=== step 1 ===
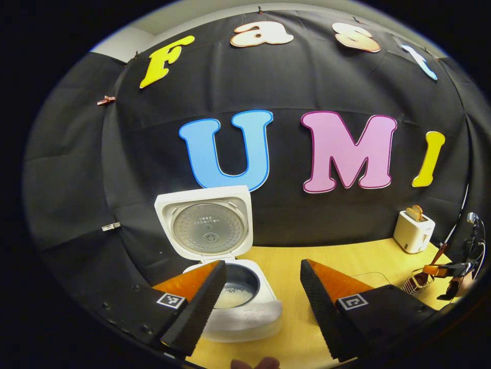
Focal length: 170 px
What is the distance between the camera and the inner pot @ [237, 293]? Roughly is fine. 16 inches
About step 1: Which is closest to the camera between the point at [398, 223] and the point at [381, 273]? the point at [381, 273]
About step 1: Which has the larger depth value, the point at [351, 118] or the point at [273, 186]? the point at [273, 186]
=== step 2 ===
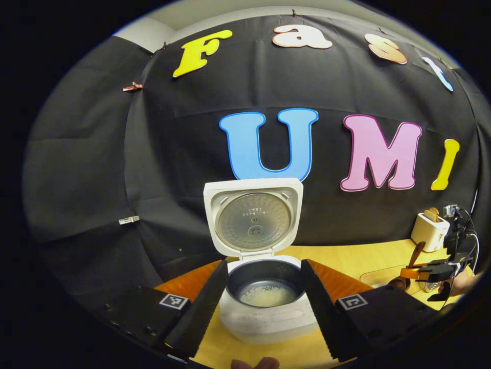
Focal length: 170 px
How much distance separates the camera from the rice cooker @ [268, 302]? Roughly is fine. 14 inches
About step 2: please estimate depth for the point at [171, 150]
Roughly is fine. 26 inches
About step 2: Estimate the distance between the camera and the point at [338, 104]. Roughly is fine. 16 inches
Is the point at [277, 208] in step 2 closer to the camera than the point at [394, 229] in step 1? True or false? true
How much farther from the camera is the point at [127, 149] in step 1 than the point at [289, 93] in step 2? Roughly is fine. 7 inches
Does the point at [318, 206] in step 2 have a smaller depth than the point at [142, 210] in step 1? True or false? true
